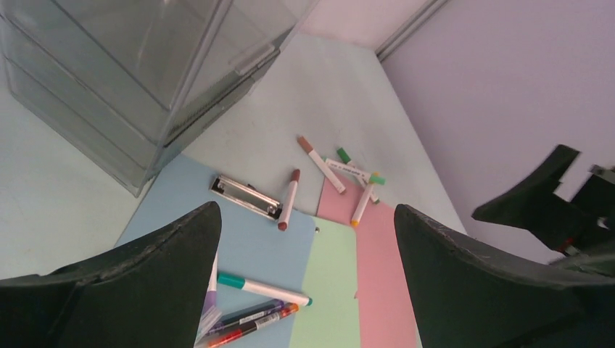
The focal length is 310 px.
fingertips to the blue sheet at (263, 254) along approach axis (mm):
94
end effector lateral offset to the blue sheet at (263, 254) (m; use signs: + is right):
-0.056
